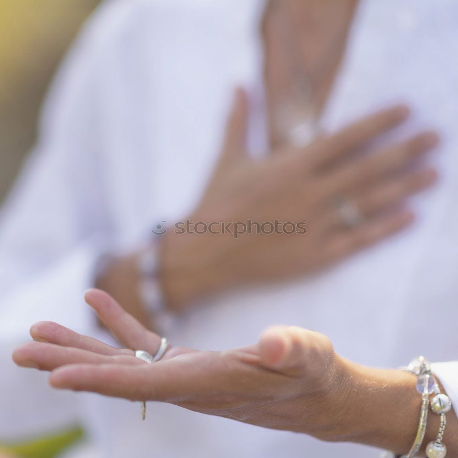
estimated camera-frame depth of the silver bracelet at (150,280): 582 mm
